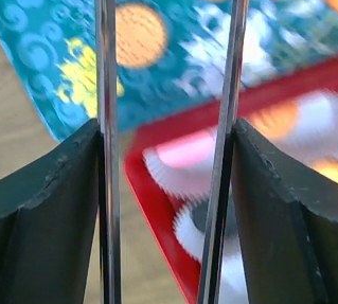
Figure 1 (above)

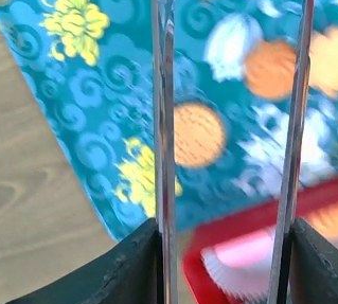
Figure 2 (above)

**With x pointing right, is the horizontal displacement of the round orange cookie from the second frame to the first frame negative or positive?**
Negative.

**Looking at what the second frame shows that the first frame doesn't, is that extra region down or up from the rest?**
Up.

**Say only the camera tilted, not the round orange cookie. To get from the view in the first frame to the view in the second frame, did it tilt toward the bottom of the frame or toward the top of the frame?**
Toward the top of the frame.

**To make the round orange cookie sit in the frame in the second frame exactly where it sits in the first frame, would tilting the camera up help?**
No.

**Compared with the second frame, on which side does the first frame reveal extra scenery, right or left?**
Right.

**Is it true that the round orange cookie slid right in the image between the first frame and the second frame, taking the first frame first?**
Yes.

